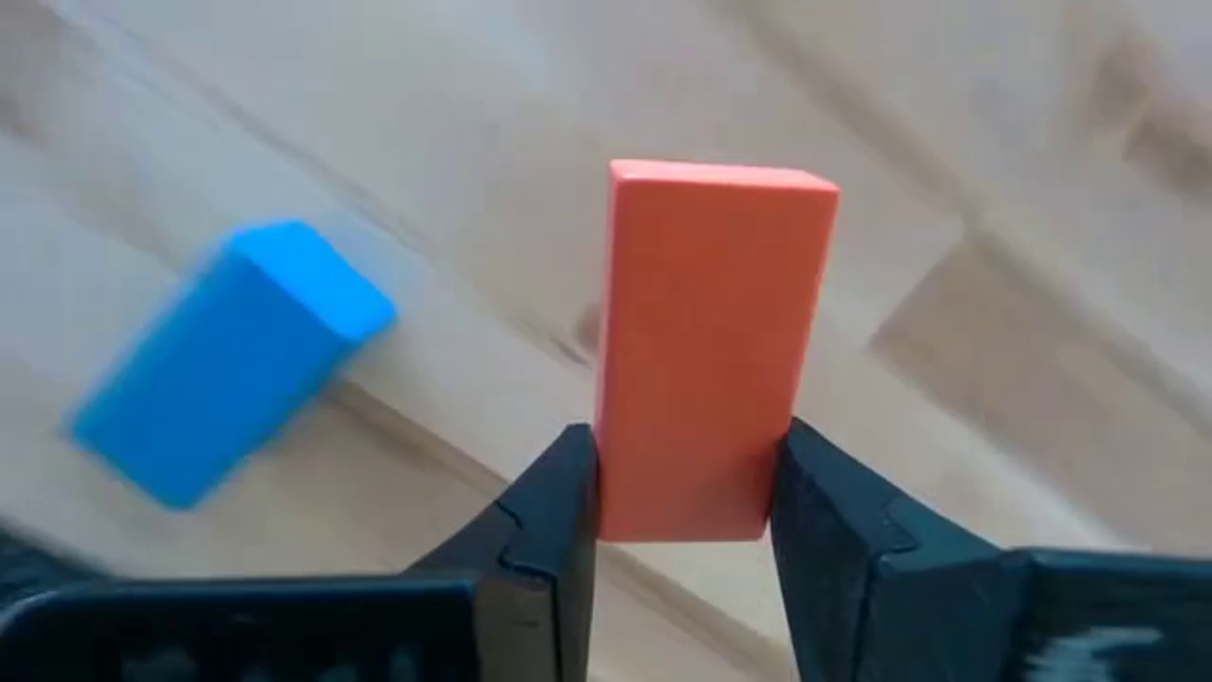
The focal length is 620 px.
is the blue block @ (241, 351) over 42 mm wide
No
Length of the blue block @ (241, 351) (mm)? Roughly is fine.
About 66 mm
Which of the red-orange block @ (722, 228) and the blue block @ (241, 351) is at the greater distance from the camera?
The blue block
Tell me how far it is between the red-orange block @ (722, 228) and the blue block @ (241, 351). Measure in mm. Roughly is fine.
About 104 mm
